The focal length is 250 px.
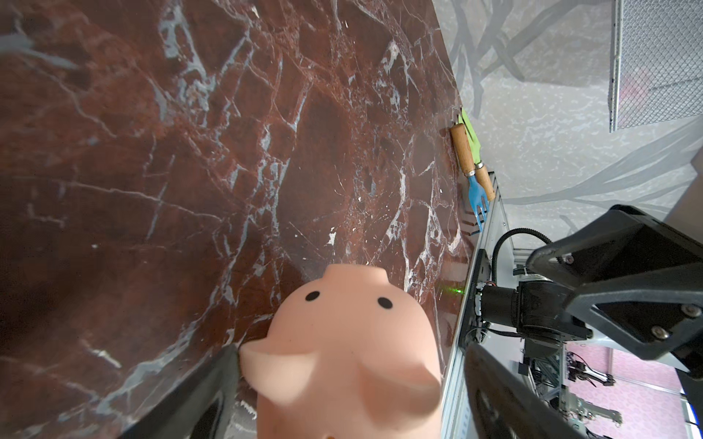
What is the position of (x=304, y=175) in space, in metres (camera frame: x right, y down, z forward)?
(-0.037, -0.032, 0.199)

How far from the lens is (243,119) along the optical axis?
0.538 ft

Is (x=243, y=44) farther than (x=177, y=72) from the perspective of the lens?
Yes

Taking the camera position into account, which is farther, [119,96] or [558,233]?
[558,233]

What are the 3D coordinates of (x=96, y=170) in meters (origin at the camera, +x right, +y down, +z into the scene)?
(-0.116, -0.021, 0.113)

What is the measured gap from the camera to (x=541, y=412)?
62 millimetres

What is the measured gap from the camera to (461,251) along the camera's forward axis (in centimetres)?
44.8

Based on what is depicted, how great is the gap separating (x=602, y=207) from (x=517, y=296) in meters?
0.372

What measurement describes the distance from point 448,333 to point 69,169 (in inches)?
17.49

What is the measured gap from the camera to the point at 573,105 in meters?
0.465

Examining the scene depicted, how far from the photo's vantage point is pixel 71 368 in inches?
4.14

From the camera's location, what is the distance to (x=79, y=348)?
0.351ft

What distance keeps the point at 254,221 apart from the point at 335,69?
0.155 meters

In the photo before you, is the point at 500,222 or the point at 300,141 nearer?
the point at 300,141

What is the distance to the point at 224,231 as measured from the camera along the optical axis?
153 millimetres

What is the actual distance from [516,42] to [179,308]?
23.85 inches

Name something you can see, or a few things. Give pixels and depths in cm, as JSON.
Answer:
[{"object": "garden fork", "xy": [471, 173], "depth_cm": 44.6}]

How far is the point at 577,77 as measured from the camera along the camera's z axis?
1.430ft
